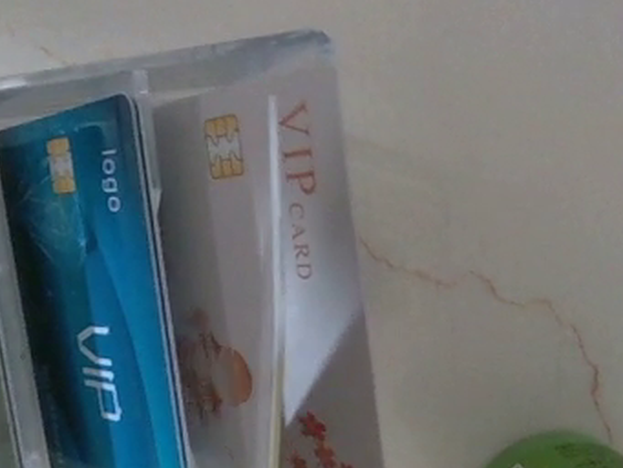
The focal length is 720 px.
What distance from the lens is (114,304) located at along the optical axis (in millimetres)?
139

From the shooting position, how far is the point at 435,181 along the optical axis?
0.191 meters

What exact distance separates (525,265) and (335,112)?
92 mm

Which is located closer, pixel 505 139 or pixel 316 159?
pixel 316 159

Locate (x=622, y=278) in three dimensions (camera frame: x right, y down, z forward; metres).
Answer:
(0.083, 0.012, 0.197)

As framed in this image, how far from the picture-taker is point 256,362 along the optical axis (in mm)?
143

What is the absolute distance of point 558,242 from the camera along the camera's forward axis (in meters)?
0.195

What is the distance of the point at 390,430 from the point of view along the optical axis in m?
0.195

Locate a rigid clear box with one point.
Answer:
(227, 59)

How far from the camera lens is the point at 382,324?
0.632ft

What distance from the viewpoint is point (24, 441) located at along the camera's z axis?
142 millimetres

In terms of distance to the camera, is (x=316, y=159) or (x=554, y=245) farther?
(x=554, y=245)

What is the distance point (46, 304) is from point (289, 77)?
7.5 centimetres

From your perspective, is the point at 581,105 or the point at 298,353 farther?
the point at 581,105

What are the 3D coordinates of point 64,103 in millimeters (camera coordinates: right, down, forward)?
(-49, -26, 141)

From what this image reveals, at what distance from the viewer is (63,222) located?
0.147 metres

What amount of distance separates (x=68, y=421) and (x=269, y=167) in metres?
0.076

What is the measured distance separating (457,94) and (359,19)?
0.031m
